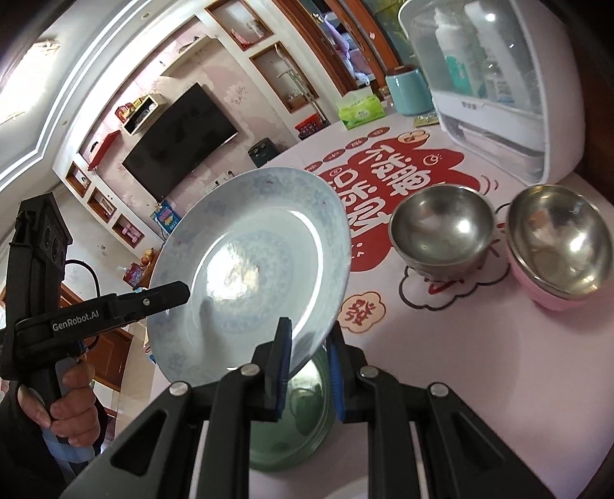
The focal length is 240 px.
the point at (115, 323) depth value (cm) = 9.9
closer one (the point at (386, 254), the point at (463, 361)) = point at (463, 361)
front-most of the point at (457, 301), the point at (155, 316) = point at (155, 316)
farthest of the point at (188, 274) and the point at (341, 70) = point at (341, 70)
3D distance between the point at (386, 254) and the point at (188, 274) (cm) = 22.2
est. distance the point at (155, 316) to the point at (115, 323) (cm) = 6.1
